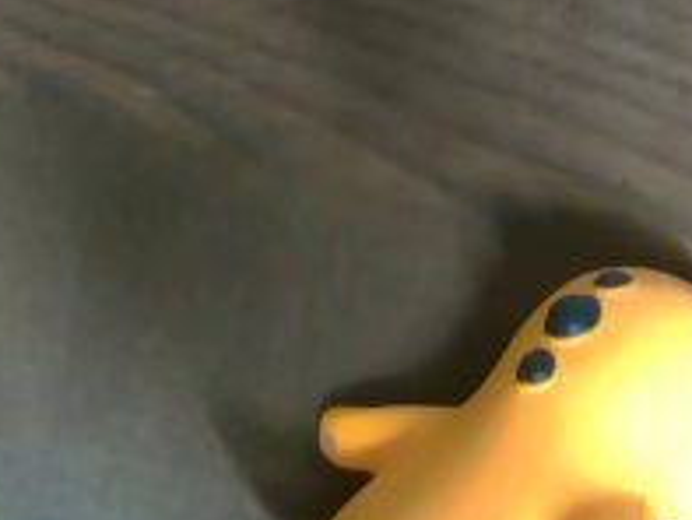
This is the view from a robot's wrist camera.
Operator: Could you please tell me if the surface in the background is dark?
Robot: Yes, it is dark.
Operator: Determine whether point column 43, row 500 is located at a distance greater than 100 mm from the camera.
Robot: yes
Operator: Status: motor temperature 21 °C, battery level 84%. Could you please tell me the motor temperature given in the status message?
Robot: It is 21 °C.
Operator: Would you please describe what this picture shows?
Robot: The picture shows part of a smooth yellow-orange object, which looks like a toy, with dark raised spots and a short protruding part, on a dark, wood-grained surface.
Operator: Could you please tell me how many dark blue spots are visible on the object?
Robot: There are three dark blue spots visible.
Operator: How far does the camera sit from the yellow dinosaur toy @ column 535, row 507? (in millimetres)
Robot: Close to 275 mm.
